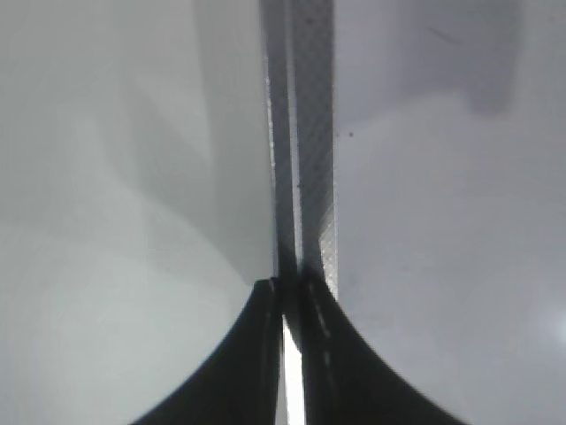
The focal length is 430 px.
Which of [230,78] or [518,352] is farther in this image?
[518,352]

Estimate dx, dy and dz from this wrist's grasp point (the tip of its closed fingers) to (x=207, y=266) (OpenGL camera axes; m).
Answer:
(-0.027, 0.013, -0.019)

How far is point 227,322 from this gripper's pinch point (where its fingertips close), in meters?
0.034

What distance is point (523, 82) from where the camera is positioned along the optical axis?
0.123 m

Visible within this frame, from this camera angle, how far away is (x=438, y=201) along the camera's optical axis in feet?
0.432

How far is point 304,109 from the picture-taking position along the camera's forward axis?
4.27 inches

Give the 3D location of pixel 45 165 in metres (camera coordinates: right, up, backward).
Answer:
(-0.068, 0.009, -0.125)

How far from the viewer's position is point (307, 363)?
9.4cm

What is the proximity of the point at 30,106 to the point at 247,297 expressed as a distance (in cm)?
8.4

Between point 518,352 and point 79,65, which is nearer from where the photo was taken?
point 79,65

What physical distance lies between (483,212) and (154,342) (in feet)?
0.374

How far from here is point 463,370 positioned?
0.503ft

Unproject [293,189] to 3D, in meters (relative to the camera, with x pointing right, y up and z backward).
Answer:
(0.003, 0.002, -0.114)

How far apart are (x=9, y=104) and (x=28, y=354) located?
8.2 centimetres

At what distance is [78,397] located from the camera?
152mm

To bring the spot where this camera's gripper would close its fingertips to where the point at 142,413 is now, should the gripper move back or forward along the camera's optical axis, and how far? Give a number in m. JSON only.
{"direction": "forward", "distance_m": 0.036}

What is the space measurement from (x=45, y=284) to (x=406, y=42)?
12.9 centimetres

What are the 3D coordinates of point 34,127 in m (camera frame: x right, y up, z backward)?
(-0.069, 0.019, -0.122)

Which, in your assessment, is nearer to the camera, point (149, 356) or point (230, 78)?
point (230, 78)

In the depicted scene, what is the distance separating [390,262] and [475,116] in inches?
1.95

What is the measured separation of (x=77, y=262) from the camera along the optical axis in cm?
13.6

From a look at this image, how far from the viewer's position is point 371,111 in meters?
0.122

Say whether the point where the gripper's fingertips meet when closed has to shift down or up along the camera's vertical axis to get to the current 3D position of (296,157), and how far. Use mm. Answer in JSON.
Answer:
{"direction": "up", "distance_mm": 46}

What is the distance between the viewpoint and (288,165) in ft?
0.370

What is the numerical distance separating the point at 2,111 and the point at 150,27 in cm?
4.7
